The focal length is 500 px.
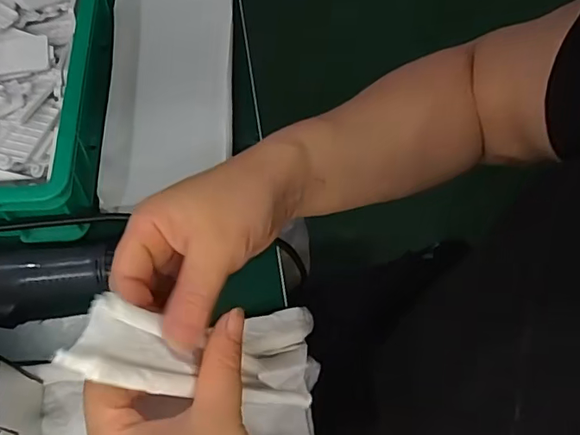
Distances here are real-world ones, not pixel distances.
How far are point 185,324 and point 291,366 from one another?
0.14 meters

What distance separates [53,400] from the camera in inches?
13.30

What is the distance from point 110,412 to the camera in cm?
21.2

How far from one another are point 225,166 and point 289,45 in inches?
63.72

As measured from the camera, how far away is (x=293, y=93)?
1.93 m

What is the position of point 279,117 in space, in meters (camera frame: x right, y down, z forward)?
(-0.053, -0.392, 1.998)

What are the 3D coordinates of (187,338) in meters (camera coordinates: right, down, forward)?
(-0.052, 0.061, 0.242)

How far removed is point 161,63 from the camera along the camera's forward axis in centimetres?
49.1

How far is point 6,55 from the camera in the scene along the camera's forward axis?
0.41 m

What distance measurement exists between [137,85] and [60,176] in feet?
0.50

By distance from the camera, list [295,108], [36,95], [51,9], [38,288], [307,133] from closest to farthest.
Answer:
[307,133] → [38,288] → [36,95] → [51,9] → [295,108]

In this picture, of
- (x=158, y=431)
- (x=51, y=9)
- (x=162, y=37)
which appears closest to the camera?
(x=158, y=431)

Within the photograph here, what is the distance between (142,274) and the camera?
261mm

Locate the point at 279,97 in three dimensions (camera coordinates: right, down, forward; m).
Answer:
(-0.052, -0.457, 1.945)

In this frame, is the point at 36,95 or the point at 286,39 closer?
the point at 36,95

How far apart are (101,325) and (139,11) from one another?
0.40 m

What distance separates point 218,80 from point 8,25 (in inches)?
7.78

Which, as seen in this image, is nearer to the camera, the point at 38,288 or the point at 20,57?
the point at 38,288

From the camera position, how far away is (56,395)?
13.34 inches

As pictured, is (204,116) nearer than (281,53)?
Yes

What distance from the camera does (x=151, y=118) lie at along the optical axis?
0.46 metres

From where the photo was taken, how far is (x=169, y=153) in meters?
0.45

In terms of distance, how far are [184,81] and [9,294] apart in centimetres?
26.6
